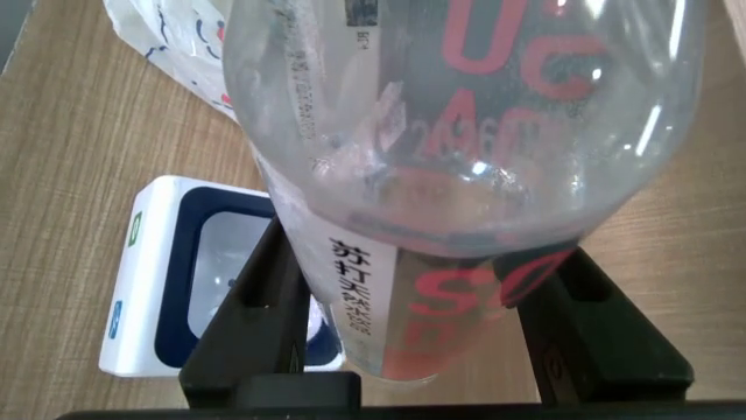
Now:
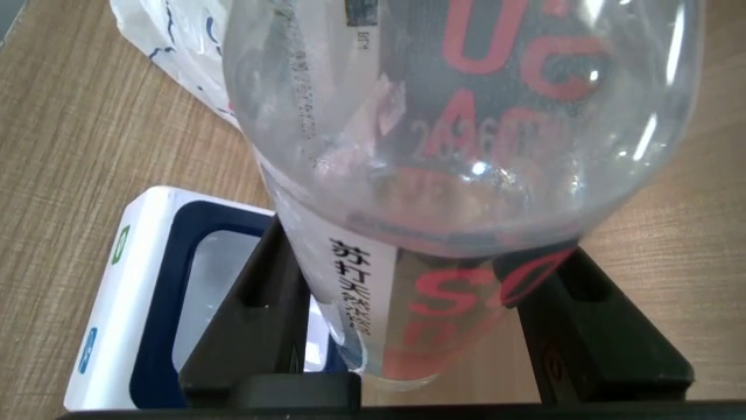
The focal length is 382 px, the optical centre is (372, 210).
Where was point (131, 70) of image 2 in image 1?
[129, 70]
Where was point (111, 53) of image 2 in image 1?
[110, 54]
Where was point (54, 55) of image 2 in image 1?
[59, 60]
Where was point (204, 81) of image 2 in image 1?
[197, 76]
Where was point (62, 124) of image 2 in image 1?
[73, 123]
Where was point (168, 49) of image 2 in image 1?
[162, 48]
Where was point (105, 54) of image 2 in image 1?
[105, 56]
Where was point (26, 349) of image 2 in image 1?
[62, 322]
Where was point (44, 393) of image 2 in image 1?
[81, 358]
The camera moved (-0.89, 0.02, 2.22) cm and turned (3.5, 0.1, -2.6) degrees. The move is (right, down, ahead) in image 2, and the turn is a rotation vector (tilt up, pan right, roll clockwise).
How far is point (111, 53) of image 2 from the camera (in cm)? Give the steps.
Same point in image 1: (110, 54)
Lens distortion: small
Without the rotation = (110, 54) rotated by (-3.5, -0.1, 2.6) degrees = (122, 69)
Parallax in y = 69 - 53 = 16 px
Pixels from centre = 69 - 210 = -141 px
Depth = (focal length × move down - pixels from centre × move ahead) / parallax = (382 × 0.02 - (-141) × 2.22) / 16 = (7.64 - (-313.02)) / 16 = 320.66 / 16 = 20.0 cm
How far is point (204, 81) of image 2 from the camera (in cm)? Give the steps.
Same point in image 1: (197, 76)
Lens distortion: small
Without the rotation = (197, 76) rotated by (-3.5, -0.1, 2.6) degrees = (205, 94)
Parallax in y = 94 - 81 = 13 px
Pixels from centre = 94 - 210 = -116 px
Depth = (focal length × move down - pixels from centre × move ahead) / parallax = (382 × 0.02 - (-116) × 2.22) / 13 = (7.64 - (-257.52)) / 13 = 265.16 / 13 = 20.4 cm
